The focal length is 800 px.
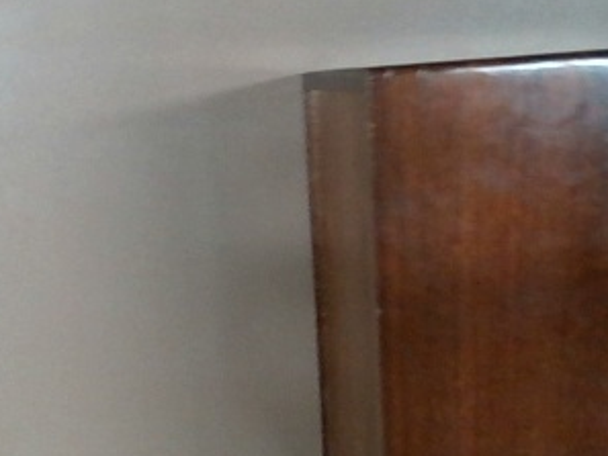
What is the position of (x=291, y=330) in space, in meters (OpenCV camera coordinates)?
(-0.011, 0.076, 0.600)

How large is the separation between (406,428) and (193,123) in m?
0.272

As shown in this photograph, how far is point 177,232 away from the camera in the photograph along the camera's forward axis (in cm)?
57.5

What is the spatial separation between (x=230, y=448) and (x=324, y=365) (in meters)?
0.108

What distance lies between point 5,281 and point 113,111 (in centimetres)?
14.9

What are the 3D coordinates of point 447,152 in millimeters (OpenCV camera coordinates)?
(64, -35, 372)

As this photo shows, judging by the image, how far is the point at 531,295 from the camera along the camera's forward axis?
1.283 ft

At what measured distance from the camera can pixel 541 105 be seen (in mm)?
375

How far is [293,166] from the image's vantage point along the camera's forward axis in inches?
22.78

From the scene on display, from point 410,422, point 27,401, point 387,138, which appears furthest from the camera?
point 27,401

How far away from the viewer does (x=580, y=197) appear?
386 millimetres

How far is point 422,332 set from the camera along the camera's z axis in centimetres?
38.6

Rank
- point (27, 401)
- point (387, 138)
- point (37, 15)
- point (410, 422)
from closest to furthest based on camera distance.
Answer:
point (387, 138)
point (410, 422)
point (37, 15)
point (27, 401)

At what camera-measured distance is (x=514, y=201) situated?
0.381m

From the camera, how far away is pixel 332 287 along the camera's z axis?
51.0 cm

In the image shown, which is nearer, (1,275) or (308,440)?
(1,275)

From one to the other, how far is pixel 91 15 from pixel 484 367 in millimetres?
349

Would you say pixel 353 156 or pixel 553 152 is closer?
pixel 553 152

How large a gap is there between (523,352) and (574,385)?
0.031 m

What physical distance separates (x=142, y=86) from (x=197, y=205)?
9.4 centimetres

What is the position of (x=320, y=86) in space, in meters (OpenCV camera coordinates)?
(0.009, -0.088, 0.498)

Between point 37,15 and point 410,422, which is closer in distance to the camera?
point 410,422

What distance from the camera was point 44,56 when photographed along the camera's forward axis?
0.539 m
